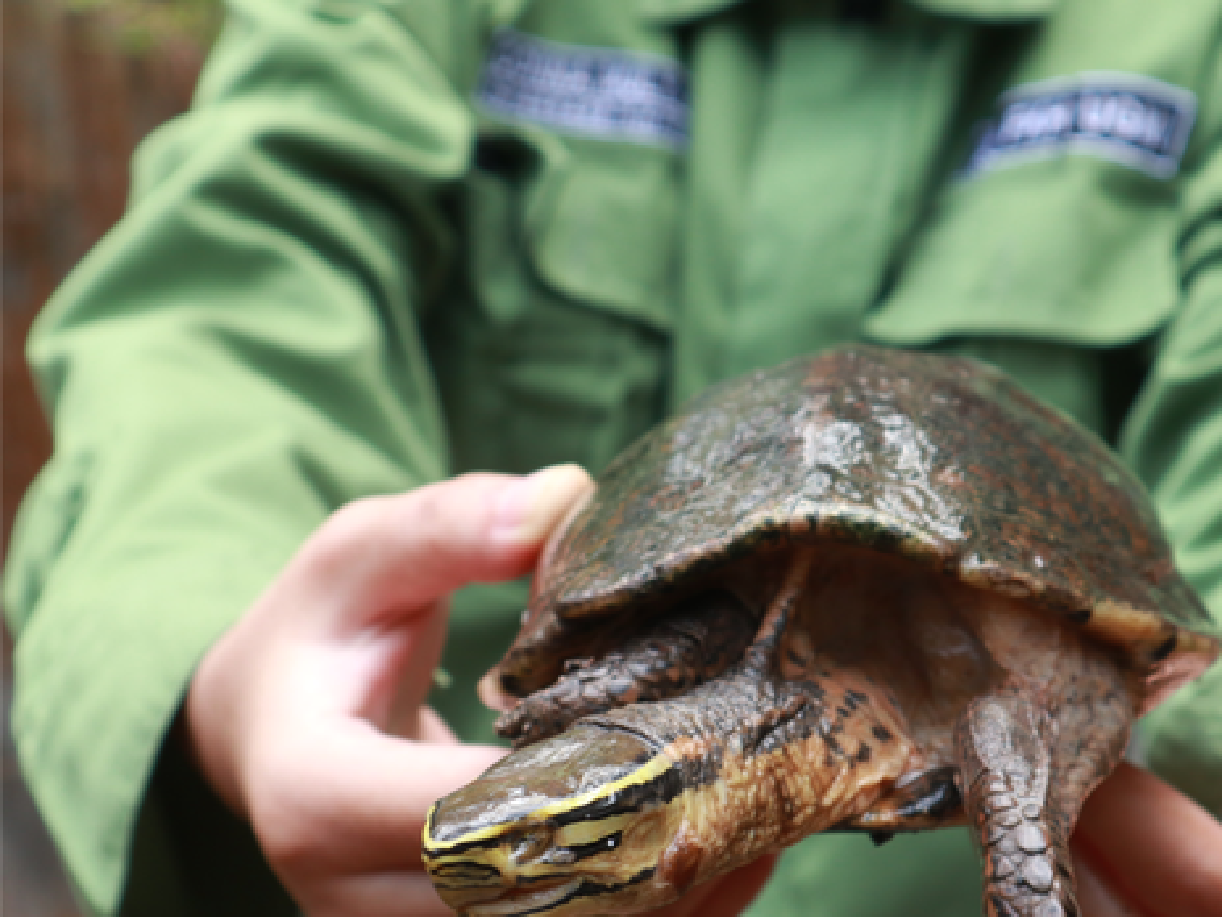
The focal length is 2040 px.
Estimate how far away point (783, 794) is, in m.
0.39
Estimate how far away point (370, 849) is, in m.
0.40
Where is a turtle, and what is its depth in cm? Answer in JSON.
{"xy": [836, 670], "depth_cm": 42.2}
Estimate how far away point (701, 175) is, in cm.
55.4
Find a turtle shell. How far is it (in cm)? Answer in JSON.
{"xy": [867, 494], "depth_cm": 39.8}
